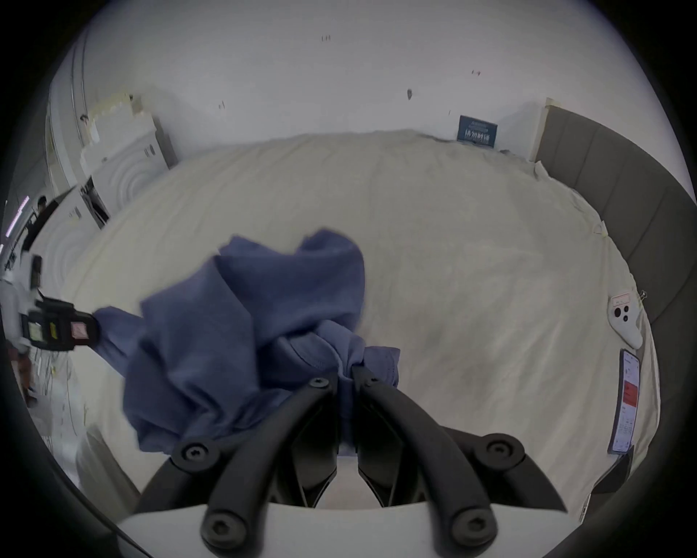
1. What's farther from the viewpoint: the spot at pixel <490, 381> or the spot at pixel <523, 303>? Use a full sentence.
When the spot at pixel <490, 381> and the spot at pixel <523, 303> are compared by camera distance, the farther is the spot at pixel <523, 303>.
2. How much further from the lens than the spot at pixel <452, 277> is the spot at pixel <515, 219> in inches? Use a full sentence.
Depth-wise, the spot at pixel <515, 219> exceeds the spot at pixel <452, 277> by 2.1 inches.
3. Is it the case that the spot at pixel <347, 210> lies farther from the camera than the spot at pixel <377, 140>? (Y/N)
N
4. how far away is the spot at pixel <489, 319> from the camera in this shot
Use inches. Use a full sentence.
The spot at pixel <489, 319> appears at a camera distance of 6.8 inches.
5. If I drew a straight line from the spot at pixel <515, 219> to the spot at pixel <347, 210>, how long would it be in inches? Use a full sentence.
The spot at pixel <347, 210> lies at a distance from the spot at pixel <515, 219> of about 11.0 inches.
